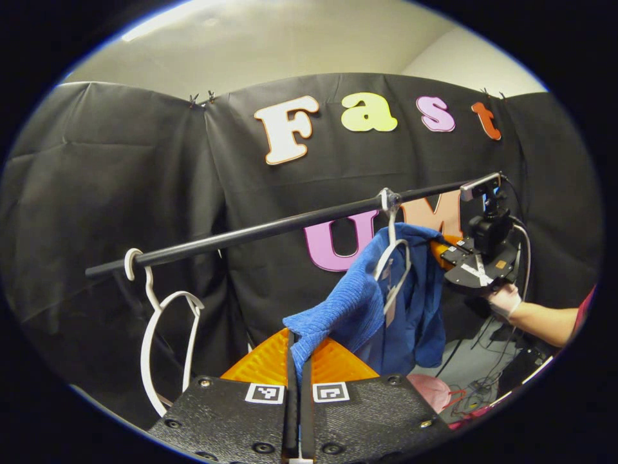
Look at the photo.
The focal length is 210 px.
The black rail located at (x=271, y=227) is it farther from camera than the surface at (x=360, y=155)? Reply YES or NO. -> NO
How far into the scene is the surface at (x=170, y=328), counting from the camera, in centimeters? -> 43.1 cm
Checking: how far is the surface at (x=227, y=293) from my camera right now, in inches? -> 29.7 in
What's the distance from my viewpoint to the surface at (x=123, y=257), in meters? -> 0.358 m
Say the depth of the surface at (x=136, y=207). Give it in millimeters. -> 417 mm
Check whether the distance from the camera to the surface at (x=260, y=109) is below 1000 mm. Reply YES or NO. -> YES
